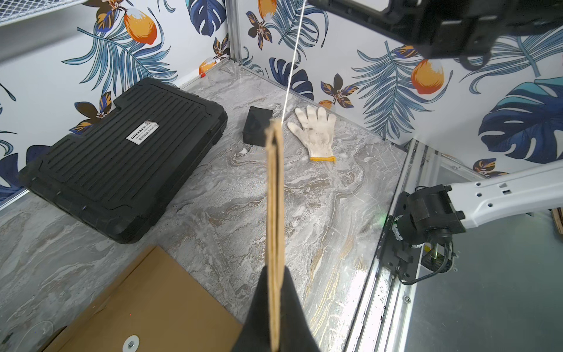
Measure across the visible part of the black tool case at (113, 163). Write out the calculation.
Actual span ~ 35.7 cm
Edge pixels: (73, 216), (171, 87)
Span in pixels = sqrt((171 - 73)**2 + (216 - 87)**2) = 162 px
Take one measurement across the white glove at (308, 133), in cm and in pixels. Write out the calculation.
Actual span ~ 12.3 cm
Edge pixels: (293, 133), (333, 133)
Span in pixels = 333 - 293 = 40 px
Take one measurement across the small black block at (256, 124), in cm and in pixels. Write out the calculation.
Actual span ~ 10.8 cm
Edge pixels: (252, 144), (261, 108)
Span in pixels = sqrt((261 - 252)**2 + (144 - 108)**2) = 37 px
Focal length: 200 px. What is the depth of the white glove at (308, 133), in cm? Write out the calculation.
Depth = focal length * actual span / span in pixels = 200 * 12.3 / 40 = 61.5 cm
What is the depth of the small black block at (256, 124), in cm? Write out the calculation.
Depth = focal length * actual span / span in pixels = 200 * 10.8 / 37 = 58.4 cm
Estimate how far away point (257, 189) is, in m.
0.493
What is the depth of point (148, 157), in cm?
42.5
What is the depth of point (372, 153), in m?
0.589
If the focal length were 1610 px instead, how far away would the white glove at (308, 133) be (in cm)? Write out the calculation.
Depth = focal length * actual span / span in pixels = 1610 * 12.3 / 40 = 495.1 cm
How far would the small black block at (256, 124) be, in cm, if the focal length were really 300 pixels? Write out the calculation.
Depth = focal length * actual span / span in pixels = 300 * 10.8 / 37 = 87.6 cm
